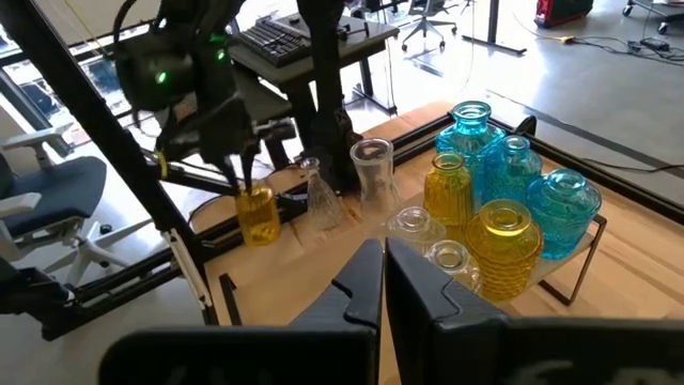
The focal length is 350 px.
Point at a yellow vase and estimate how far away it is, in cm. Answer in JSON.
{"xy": [504, 241], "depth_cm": 31.7}
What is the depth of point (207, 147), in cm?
44.0
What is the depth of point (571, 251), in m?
0.389
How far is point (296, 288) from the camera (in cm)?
43.2
